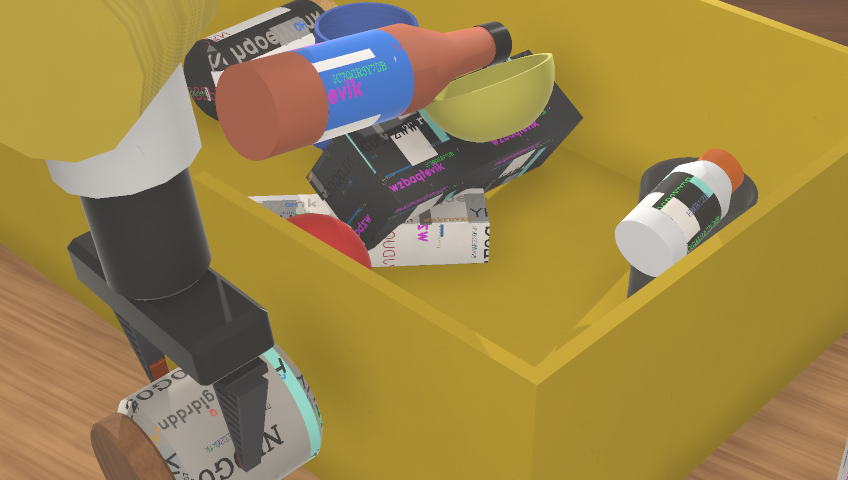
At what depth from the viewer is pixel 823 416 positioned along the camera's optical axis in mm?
848

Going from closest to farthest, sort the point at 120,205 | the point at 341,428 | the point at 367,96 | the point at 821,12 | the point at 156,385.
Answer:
the point at 120,205 < the point at 156,385 < the point at 341,428 < the point at 367,96 < the point at 821,12

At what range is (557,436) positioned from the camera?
654 mm

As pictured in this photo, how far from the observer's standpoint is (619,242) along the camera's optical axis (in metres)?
0.823

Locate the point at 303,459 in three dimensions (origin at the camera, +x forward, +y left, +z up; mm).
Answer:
(697, 62, -113)

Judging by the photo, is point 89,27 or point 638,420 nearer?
point 89,27

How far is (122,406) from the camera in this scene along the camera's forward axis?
677 mm

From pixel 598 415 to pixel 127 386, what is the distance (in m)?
0.337

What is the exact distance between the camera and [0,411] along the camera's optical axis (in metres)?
0.848

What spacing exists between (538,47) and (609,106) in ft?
0.254

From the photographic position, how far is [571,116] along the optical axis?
1.027 metres

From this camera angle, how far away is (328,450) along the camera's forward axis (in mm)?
780

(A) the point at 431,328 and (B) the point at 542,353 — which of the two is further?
(B) the point at 542,353

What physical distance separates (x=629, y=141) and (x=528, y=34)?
0.119 meters

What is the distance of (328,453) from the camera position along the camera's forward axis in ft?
2.563

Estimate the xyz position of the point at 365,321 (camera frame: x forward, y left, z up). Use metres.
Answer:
(0.694, 0.030, -0.042)
